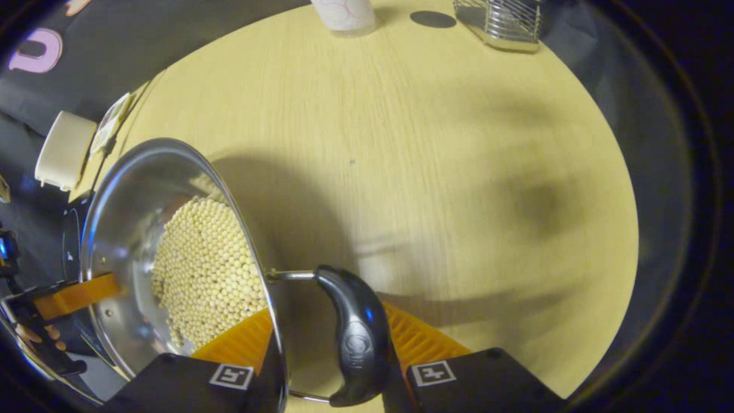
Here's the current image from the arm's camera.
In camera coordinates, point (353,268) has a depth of 0.160 meters.
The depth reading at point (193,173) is 0.154 meters.
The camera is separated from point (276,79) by 0.218 meters.
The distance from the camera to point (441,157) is 0.168 meters.
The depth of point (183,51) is 0.282 meters.
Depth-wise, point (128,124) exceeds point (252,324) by 0.179 meters.
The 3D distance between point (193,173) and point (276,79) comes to 0.150 meters.
